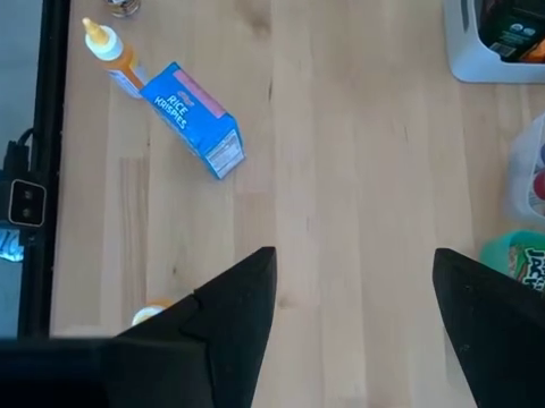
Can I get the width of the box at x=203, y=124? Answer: about 4.0 centimetres
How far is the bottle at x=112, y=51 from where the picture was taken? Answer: about 33.8 centimetres
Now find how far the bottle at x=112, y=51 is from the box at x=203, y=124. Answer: about 12.8 centimetres
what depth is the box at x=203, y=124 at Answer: about 30.2 centimetres
